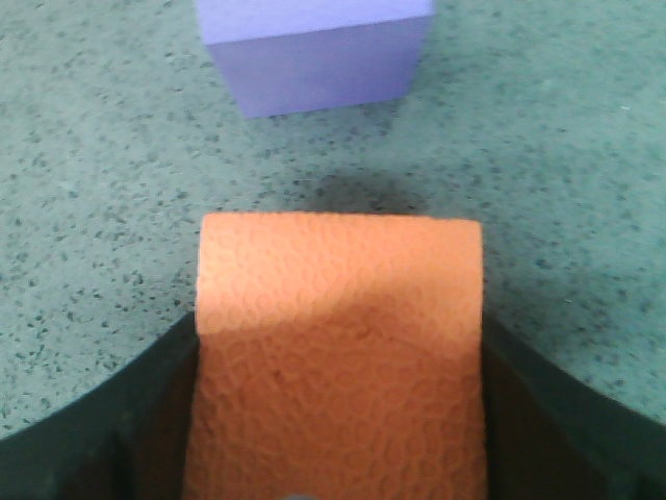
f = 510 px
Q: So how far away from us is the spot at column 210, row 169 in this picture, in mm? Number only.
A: 187
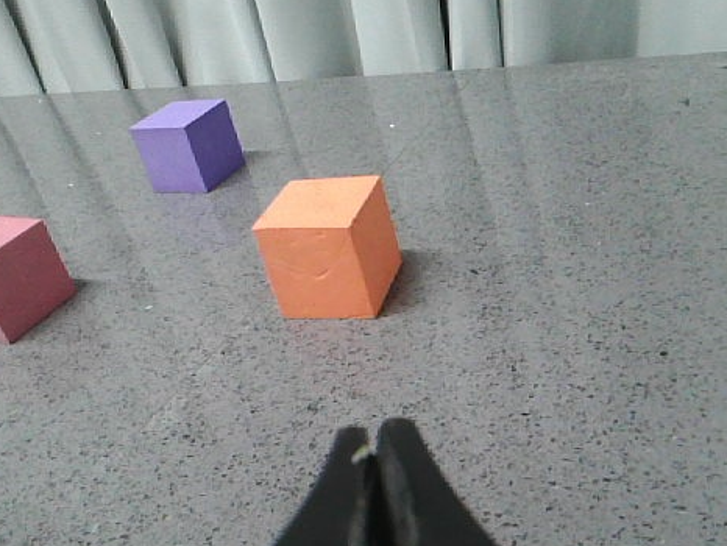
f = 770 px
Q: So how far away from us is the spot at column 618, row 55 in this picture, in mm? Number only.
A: 726
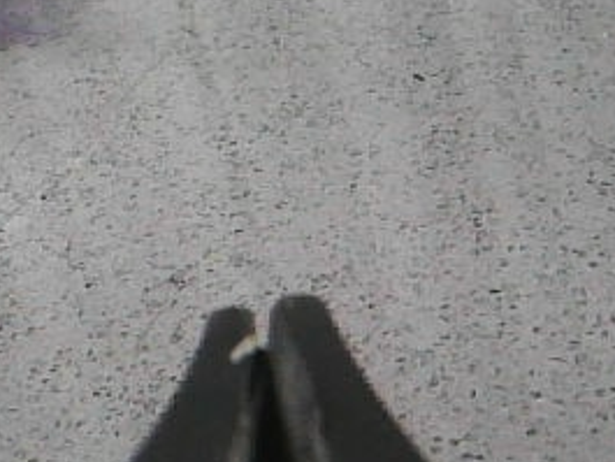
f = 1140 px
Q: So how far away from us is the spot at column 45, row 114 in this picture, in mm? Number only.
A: 482
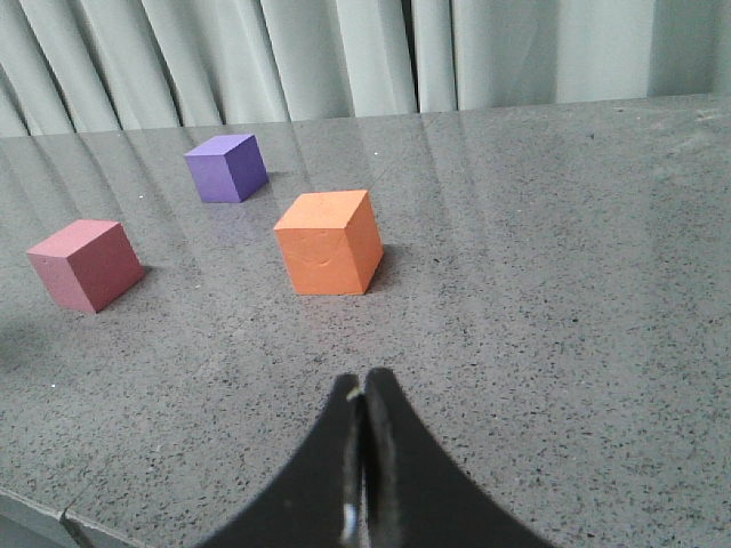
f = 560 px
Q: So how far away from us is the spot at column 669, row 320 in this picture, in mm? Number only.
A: 341
